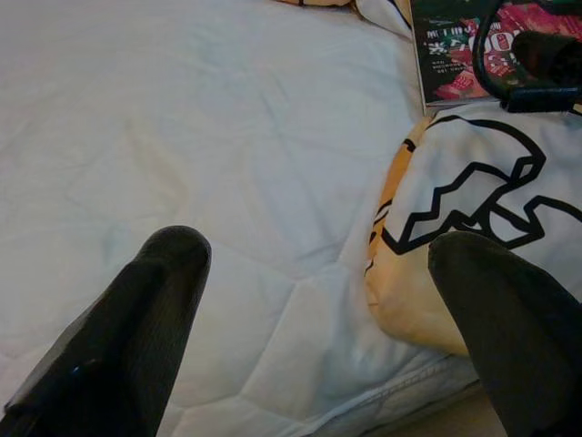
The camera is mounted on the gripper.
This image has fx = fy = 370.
pixel 397,144 depth (from camera) - 30.3 centimetres
farther object (pixel 566,18 | pixel 207,411) - pixel 566,18
depth of pixel 156,94 - 37.6 centimetres
pixel 193,165 depth value - 31.6 centimetres
direct distance pixel 397,144–pixel 566,18 - 18.4 centimetres
pixel 438,98 depth estimate - 30.5 centimetres
camera-to-pixel 132,127 distance - 34.9 centimetres
